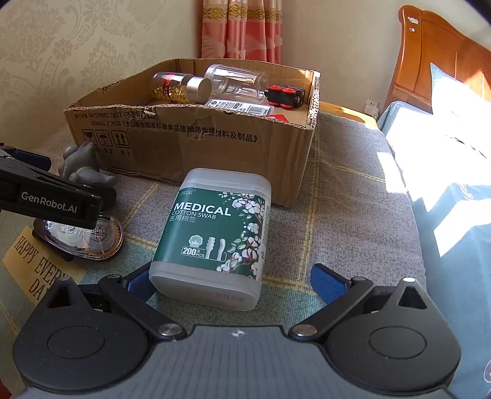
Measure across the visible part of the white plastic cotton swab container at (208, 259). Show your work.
True size ≈ 6.0 cm
Edges: (164, 230), (266, 245)
Size in pixels = √((266 − 164)² + (245 − 230)²) = 103 px
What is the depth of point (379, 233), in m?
0.178
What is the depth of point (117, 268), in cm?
15.1
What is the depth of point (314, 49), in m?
1.028
